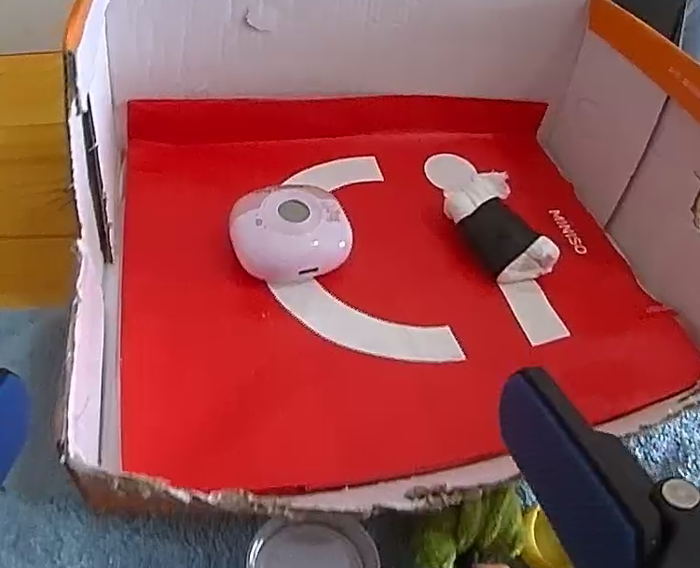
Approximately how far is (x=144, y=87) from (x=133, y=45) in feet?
0.081

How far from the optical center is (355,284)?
252 millimetres

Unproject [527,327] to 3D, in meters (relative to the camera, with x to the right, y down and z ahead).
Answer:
(0.080, 0.021, 0.250)

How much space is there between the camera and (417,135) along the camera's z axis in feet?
1.090

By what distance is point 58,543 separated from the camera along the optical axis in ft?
0.513

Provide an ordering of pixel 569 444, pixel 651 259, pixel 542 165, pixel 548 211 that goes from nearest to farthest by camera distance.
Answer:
1. pixel 569 444
2. pixel 651 259
3. pixel 548 211
4. pixel 542 165

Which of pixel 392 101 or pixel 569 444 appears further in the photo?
pixel 392 101

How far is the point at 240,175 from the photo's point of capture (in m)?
0.287

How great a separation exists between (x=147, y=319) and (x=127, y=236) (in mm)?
50

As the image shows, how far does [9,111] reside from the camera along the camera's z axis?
30.4 centimetres

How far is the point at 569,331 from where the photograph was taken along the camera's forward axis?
0.819 ft

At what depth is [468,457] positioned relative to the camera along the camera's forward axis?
0.198 m

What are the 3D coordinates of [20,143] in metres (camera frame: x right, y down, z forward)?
(-0.191, -0.079, 0.286)

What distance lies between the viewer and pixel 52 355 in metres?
0.201

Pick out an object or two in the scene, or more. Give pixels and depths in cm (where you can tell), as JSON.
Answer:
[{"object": "red liner", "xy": [568, 236]}, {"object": "box", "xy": [356, 0], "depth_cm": 26.8}]

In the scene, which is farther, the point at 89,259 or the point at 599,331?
the point at 599,331

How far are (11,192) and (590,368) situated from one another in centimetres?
29.6

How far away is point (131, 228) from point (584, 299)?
0.721ft
